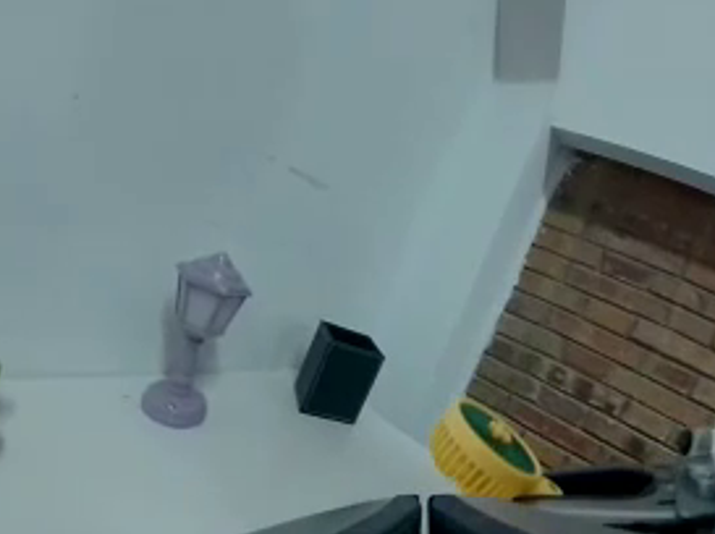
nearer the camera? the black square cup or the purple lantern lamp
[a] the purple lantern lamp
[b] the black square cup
[a] the purple lantern lamp
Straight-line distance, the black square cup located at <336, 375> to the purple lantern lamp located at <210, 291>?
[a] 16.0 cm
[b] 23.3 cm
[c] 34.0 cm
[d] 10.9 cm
[b] 23.3 cm
